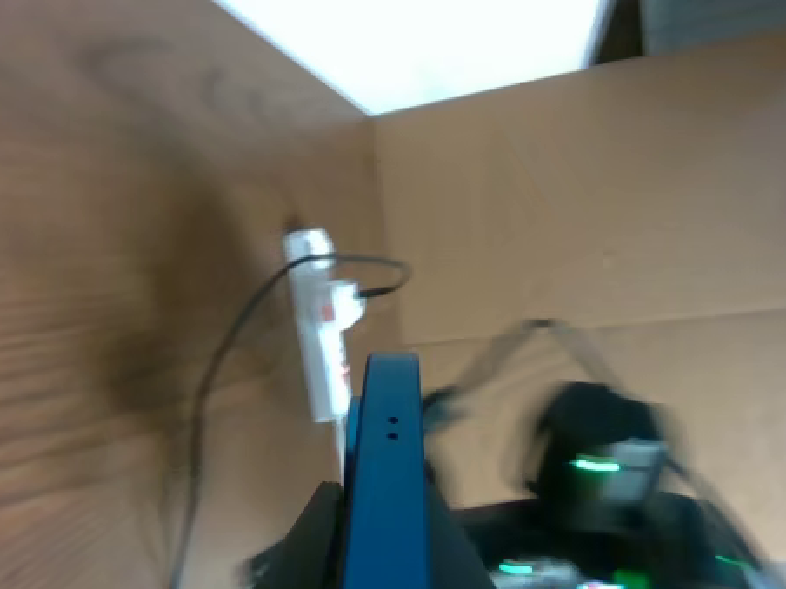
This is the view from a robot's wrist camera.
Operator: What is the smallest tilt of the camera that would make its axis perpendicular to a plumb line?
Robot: about 14°
